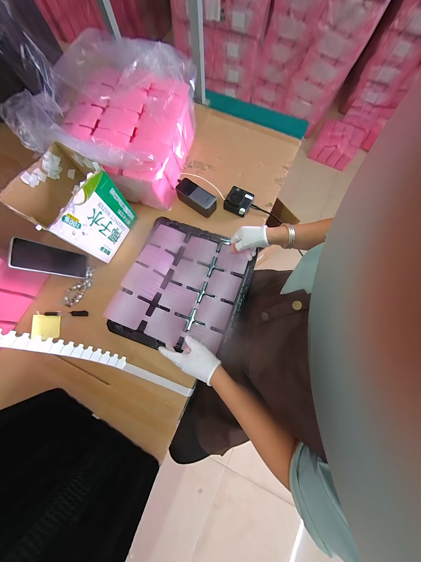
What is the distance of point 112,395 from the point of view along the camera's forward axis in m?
0.476

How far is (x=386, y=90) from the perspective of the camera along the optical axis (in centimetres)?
155.4

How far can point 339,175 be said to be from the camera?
1.576 metres

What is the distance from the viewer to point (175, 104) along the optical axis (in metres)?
0.499

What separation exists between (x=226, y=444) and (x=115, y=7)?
2703mm

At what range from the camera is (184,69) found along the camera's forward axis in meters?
0.530

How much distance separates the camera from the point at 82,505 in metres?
0.296

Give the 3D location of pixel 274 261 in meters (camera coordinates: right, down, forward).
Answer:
(0.235, -0.073, 0.667)

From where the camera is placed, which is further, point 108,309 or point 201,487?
point 201,487

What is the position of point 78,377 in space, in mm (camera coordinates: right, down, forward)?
(-357, 259, 486)

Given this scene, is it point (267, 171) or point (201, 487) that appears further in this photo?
point (201, 487)

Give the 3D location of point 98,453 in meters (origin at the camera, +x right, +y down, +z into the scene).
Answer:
(-0.240, 0.369, 0.387)

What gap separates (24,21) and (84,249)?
80.7 cm

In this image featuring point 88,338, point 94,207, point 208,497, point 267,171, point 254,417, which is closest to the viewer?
point 254,417

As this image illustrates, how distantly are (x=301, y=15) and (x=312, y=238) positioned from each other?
6.399 ft

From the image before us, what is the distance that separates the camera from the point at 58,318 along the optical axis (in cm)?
51.8

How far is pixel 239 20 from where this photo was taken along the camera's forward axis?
1.149 metres

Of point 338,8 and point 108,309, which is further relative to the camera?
point 338,8

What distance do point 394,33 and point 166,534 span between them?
350.1 centimetres

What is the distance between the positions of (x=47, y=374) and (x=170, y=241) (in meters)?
0.496

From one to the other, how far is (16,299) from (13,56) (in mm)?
742

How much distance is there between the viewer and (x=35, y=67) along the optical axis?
2.009ft

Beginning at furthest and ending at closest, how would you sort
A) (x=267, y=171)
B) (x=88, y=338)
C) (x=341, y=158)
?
(x=341, y=158)
(x=267, y=171)
(x=88, y=338)
